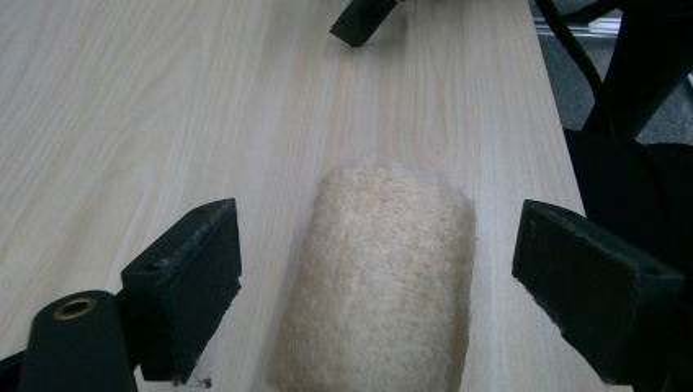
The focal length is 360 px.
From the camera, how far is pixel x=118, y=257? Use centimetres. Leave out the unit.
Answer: 17.2
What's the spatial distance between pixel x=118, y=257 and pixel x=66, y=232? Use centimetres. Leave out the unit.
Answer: 3.4
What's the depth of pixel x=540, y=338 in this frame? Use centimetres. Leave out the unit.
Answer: 15.2
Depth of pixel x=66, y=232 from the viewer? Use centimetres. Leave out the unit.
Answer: 17.9
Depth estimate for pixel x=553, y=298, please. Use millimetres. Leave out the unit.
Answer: 82
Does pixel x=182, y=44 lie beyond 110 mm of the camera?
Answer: yes
